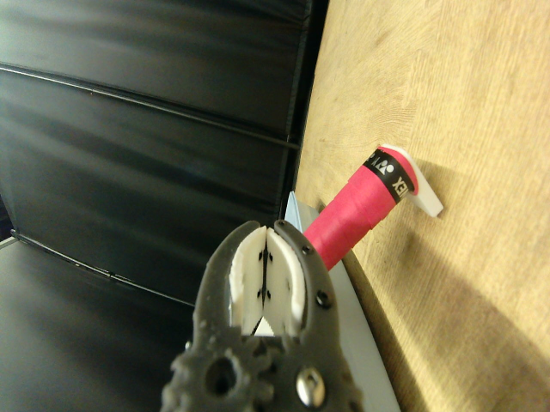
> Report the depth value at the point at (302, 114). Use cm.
Approximately 66.0 cm.
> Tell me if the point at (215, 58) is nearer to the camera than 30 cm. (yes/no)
No.
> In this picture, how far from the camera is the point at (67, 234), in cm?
Approximately 80.0 cm.
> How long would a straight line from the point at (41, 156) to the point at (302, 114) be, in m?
Approximately 0.780 m.
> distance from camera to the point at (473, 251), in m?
Approximately 0.094 m.
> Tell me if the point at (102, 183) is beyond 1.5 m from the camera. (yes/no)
No.
